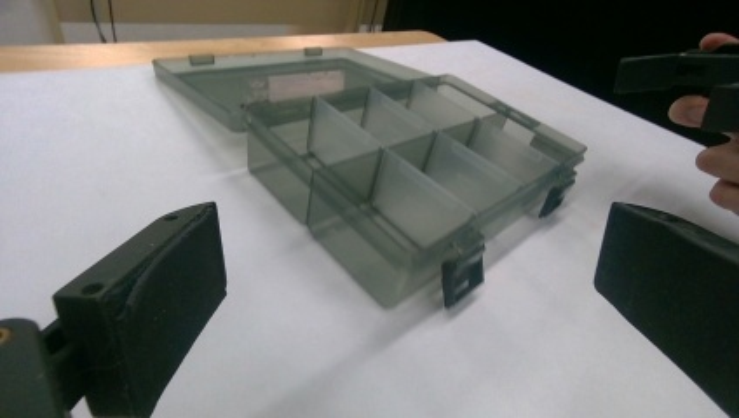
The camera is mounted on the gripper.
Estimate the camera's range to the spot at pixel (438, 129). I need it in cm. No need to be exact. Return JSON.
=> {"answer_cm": 24}
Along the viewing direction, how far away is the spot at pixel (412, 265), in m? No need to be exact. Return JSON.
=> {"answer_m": 0.15}
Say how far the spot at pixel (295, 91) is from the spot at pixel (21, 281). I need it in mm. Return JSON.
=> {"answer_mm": 230}
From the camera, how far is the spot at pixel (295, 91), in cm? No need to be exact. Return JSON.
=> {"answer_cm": 32}
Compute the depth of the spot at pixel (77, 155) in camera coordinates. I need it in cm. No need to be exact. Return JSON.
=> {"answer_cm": 21}
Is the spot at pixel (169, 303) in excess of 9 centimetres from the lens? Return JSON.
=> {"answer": false}
